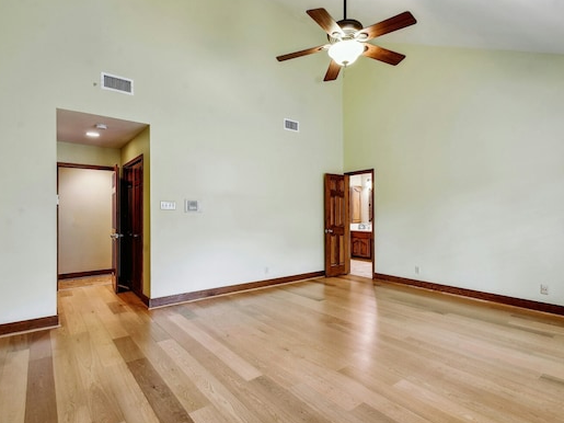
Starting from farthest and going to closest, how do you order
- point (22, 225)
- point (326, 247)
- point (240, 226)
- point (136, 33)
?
point (326, 247)
point (240, 226)
point (136, 33)
point (22, 225)

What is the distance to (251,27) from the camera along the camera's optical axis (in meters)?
5.48

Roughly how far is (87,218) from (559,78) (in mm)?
8351

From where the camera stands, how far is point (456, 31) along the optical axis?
4.48 metres

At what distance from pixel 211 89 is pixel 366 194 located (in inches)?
293

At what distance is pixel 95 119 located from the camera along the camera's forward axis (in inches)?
170

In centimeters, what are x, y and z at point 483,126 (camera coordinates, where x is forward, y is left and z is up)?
(484, -307, 129)

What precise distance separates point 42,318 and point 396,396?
3.91 meters

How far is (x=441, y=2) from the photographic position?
3.91 metres

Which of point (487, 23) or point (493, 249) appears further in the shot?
point (493, 249)

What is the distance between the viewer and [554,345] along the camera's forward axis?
326 cm

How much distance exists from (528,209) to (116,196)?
641cm

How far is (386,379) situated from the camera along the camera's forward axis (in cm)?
262

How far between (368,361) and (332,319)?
3.79ft

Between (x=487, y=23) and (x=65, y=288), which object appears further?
(x=65, y=288)

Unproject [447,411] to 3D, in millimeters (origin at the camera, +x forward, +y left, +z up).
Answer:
(2203, -1128, -1361)

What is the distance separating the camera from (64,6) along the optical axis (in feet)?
12.6

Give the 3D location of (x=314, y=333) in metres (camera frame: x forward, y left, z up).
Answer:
(3.62, -0.37, -1.37)

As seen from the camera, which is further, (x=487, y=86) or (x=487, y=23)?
(x=487, y=86)

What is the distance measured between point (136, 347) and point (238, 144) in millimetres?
3356

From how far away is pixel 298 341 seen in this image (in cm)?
341

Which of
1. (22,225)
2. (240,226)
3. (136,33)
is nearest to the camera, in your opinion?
(22,225)

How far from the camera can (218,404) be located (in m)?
2.30
